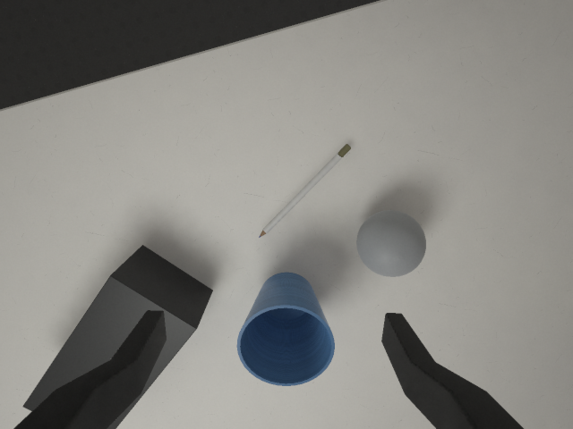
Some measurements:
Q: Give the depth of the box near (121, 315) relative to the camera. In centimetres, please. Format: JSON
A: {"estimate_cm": 32.3}
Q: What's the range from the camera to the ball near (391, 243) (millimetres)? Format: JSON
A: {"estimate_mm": 305}
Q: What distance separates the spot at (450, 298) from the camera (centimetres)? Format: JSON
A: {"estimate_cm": 39.4}
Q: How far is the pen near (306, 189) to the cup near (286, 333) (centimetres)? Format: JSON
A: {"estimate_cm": 16.7}
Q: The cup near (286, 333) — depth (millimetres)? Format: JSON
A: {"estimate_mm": 382}
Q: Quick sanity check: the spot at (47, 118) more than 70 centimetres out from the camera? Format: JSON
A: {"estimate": false}
